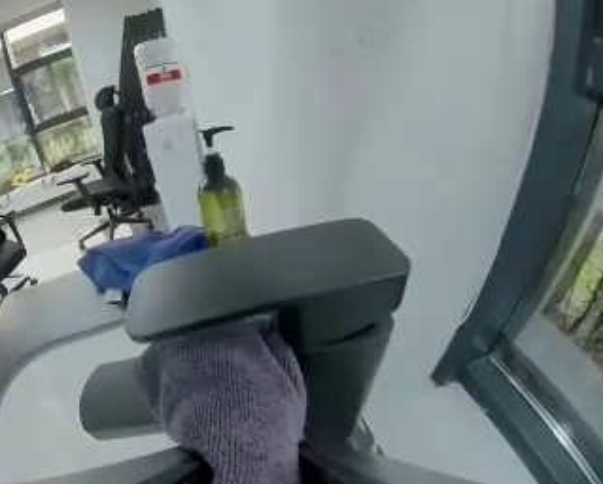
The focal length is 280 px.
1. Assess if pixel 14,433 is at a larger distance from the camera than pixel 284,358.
yes
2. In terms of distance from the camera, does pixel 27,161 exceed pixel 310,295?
yes
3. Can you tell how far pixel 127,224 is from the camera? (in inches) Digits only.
88.0
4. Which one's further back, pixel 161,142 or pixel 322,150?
pixel 161,142
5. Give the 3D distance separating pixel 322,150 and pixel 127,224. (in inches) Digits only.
94.0
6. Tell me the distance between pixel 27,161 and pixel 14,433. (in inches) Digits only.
185.2
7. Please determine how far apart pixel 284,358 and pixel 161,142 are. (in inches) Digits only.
69.7
